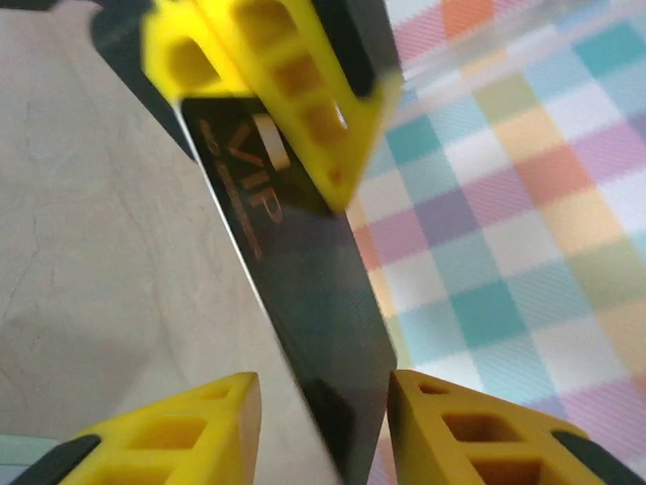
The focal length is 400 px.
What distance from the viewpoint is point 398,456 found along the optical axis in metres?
0.085

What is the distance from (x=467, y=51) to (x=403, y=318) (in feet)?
1.680

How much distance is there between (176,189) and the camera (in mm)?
497

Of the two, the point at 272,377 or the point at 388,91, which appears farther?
the point at 272,377

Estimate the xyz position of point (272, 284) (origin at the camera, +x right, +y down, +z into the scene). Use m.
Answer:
(-0.008, 0.007, 0.072)

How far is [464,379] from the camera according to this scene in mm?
583

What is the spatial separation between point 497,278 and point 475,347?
0.364 feet

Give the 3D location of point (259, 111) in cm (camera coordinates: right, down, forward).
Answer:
(-1.2, -2.8, 8.3)

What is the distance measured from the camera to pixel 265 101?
0.276 feet

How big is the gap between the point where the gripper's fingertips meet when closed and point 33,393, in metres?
0.256

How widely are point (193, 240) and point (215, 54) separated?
1.415 ft

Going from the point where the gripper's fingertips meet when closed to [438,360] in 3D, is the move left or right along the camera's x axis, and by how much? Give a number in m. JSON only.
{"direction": "right", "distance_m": 0.183}

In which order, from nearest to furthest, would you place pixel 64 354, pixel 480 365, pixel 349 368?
pixel 349 368 → pixel 64 354 → pixel 480 365

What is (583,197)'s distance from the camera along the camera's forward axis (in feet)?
1.966

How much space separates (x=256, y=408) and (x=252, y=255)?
40mm

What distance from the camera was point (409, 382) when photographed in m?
0.082

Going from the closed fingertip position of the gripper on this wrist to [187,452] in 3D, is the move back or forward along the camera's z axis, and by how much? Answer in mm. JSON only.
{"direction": "back", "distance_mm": 33}

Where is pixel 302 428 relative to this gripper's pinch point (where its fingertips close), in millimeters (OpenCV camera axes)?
(-24, 229, 471)

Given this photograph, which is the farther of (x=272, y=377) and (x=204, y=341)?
(x=272, y=377)

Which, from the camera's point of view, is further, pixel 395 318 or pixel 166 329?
pixel 395 318

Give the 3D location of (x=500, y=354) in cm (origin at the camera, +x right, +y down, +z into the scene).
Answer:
(26.6, 16.1, 57.6)

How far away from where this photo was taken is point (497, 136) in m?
0.690

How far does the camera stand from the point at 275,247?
7.6 cm

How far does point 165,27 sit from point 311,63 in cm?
2.9

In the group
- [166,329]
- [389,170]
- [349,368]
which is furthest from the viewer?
[389,170]

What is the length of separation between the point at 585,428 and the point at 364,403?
57.0cm

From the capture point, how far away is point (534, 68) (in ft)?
2.305
